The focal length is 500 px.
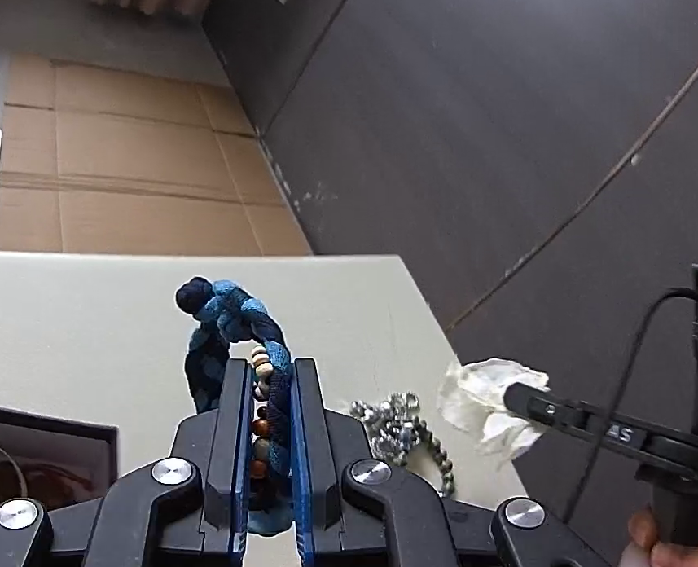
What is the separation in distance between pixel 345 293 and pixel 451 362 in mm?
114

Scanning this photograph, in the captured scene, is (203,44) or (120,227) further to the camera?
(203,44)

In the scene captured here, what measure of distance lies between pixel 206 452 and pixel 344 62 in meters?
1.108

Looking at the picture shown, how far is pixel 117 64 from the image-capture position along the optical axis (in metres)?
1.189

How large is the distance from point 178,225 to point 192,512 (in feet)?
3.163

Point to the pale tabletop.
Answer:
(68, 322)

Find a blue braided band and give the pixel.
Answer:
(234, 322)

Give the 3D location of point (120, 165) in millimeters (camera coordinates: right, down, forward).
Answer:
(-486, -251, 977)

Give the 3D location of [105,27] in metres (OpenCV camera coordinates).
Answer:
(-0.730, -0.790, 1.264)

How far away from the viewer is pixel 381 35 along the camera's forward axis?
3.182 feet

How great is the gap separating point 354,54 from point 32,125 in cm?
73.9

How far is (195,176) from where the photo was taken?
3.567 feet

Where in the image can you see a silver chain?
(397,424)

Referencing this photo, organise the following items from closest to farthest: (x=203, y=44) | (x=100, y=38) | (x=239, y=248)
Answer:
(x=239, y=248), (x=100, y=38), (x=203, y=44)

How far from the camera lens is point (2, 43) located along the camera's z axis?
97.6 cm

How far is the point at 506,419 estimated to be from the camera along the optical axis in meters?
0.310

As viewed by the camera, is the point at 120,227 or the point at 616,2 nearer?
the point at 616,2

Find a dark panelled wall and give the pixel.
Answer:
(548, 45)

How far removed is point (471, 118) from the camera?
827 millimetres

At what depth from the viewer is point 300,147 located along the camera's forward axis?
1.181m

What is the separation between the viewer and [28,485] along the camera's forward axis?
183 millimetres
